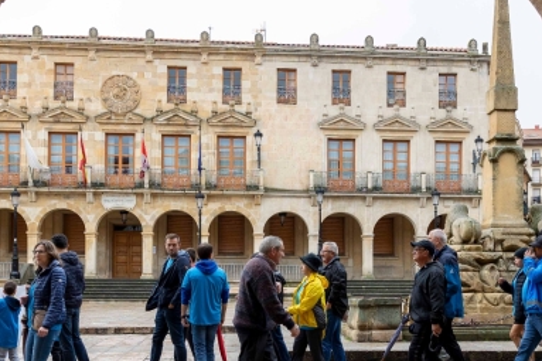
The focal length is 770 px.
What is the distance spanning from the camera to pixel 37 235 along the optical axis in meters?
32.7

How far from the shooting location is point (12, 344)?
8.28 m

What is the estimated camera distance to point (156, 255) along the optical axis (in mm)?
34221

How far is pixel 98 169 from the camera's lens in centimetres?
3338

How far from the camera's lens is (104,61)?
112ft

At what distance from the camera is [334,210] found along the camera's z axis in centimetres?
3368

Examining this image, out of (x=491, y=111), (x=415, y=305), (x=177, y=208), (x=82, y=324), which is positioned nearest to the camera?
(x=415, y=305)

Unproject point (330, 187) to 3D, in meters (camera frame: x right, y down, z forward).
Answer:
(2.59, 0.32, 33.76)

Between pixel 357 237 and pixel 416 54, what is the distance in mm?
8596

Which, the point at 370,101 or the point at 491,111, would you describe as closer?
the point at 491,111

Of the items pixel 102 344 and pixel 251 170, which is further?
pixel 251 170

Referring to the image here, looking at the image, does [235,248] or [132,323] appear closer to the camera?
[132,323]

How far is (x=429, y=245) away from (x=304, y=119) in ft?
89.7

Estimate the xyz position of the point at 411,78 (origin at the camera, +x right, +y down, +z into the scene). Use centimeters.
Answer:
(632, -458, 3521)

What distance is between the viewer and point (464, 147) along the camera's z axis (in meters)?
34.8

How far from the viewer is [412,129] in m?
34.7

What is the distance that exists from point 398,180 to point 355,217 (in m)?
2.61

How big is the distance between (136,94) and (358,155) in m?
10.2

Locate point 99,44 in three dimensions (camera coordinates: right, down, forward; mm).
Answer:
(-7447, -5887, 33898)

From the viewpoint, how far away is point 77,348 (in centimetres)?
827

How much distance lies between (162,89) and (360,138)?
9024mm

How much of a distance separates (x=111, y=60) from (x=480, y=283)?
2552 centimetres

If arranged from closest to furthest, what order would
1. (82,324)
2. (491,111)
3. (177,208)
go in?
(491,111), (82,324), (177,208)
